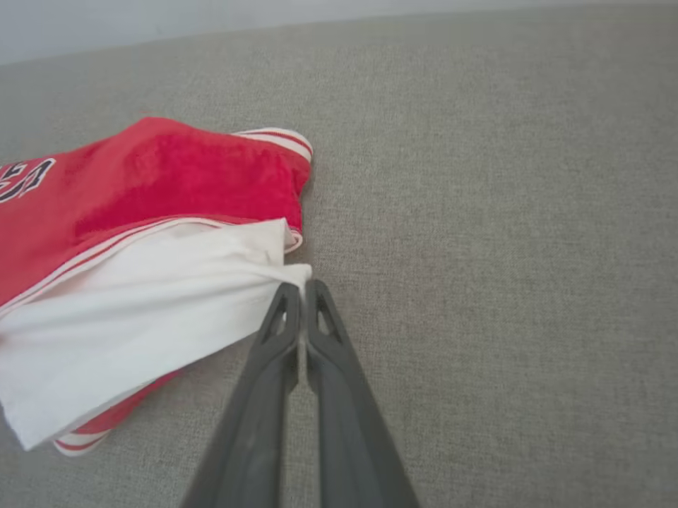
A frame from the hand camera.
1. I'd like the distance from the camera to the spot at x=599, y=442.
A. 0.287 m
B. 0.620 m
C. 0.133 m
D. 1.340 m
C
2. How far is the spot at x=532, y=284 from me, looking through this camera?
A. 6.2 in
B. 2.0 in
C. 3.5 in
A
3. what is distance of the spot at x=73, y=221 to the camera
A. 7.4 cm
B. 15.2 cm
B
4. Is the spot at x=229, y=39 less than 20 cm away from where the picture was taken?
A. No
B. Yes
A
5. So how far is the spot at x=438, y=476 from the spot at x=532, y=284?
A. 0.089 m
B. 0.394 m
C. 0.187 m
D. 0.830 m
A
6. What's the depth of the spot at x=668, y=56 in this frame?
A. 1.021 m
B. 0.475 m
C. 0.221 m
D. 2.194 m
C
